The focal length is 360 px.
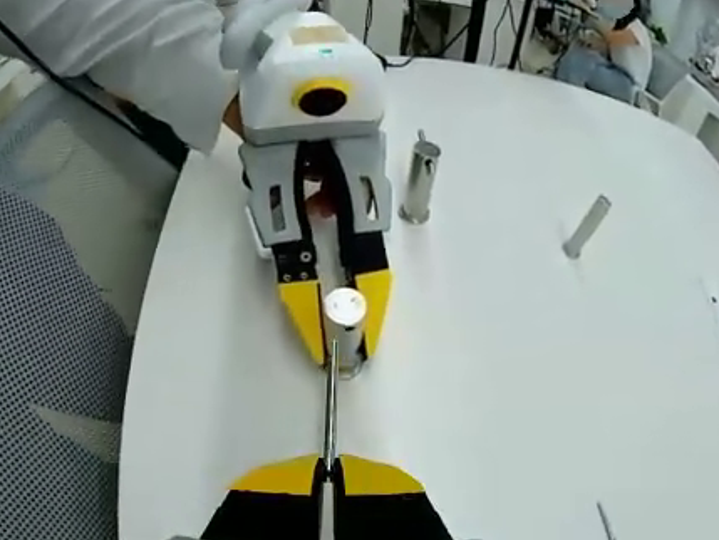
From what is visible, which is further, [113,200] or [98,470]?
[113,200]

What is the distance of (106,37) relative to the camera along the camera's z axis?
0.527 feet

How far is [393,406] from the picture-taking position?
7.50 inches

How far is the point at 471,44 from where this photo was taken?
757 millimetres

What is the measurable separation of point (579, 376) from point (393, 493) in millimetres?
194

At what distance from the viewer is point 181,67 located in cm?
19.6

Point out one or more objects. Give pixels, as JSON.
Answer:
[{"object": "cotter pin", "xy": [331, 405]}]

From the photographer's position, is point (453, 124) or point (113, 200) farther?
point (453, 124)

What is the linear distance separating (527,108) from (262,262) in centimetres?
43.1

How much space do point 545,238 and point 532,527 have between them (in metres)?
0.224

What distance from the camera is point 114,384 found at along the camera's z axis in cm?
21.3

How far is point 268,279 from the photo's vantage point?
0.780ft

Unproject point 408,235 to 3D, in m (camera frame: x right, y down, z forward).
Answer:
(0.037, -0.026, 0.267)

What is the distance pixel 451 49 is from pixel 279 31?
231.7 centimetres

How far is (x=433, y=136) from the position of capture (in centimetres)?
35.5

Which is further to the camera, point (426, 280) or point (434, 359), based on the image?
point (426, 280)

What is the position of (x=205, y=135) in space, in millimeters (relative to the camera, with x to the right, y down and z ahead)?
(-115, -107, 242)

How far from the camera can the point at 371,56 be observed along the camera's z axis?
0.458 feet
